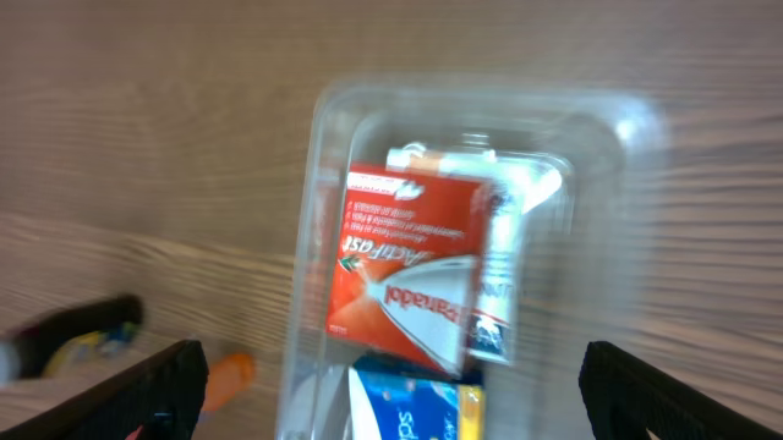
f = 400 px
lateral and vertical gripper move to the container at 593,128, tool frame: Right by 118 millimeters, up by 24 millimeters
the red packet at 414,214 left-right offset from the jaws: Right by 12 millimeters
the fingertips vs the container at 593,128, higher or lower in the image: Lower
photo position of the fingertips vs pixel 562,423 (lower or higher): Higher
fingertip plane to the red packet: 96 millimeters
